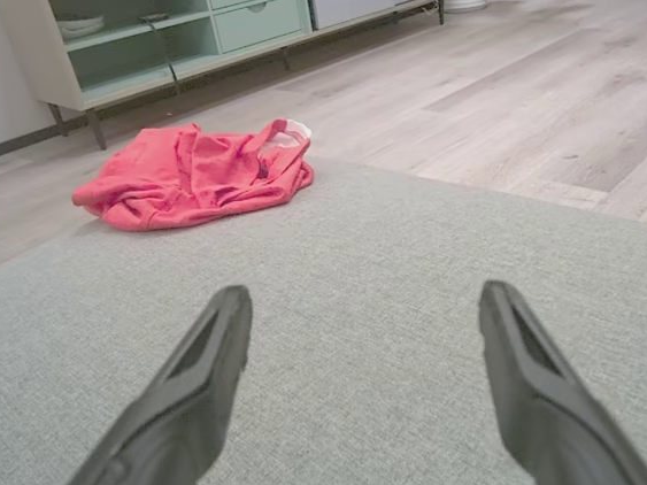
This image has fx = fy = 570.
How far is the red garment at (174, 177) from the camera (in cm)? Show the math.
Actual span ≈ 20.2 cm
Edge pixels: (79, 186), (309, 165)
Apparent span = √((309 − 79)² + (186 − 165)²) = 231 px
Depth = focal length × actual span ÷ apparent span = 570 × 20.2 ÷ 231 = 49.8 cm
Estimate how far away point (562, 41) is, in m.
2.30
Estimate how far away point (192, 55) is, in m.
2.07
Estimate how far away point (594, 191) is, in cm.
118.5
